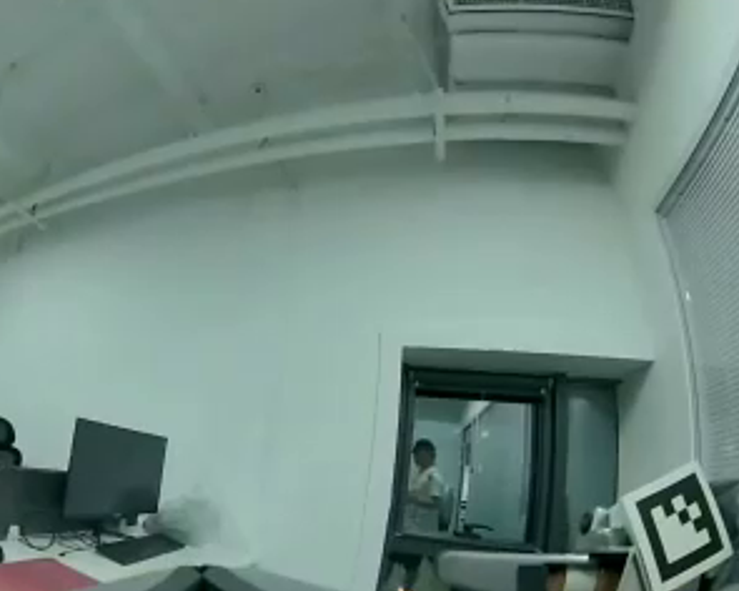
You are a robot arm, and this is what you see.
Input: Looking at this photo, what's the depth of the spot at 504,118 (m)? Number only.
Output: 2.17
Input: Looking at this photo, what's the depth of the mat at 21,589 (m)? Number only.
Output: 0.42
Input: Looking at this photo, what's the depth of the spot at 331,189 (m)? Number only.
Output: 2.36
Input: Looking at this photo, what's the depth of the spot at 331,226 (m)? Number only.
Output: 2.23
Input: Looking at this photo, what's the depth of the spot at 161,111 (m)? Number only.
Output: 2.37
